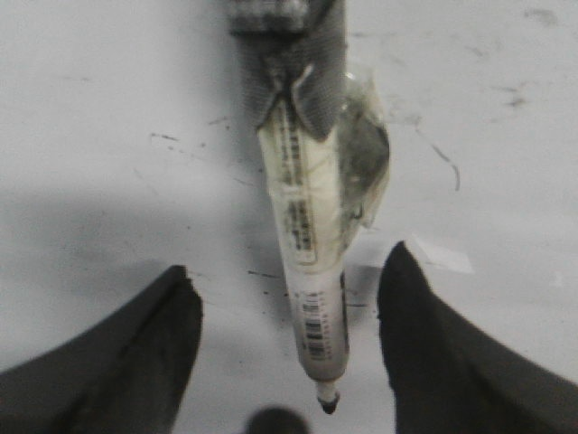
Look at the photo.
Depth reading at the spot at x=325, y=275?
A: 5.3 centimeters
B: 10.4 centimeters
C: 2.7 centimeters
B
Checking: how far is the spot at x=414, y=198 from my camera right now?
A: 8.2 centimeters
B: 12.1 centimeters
B
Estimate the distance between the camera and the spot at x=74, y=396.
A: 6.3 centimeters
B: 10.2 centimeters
A
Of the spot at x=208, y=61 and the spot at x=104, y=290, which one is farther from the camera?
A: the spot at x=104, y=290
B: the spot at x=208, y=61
A
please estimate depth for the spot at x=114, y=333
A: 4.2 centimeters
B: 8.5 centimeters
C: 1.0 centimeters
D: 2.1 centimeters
B
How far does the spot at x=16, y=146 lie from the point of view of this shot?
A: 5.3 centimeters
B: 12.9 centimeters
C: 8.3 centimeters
B
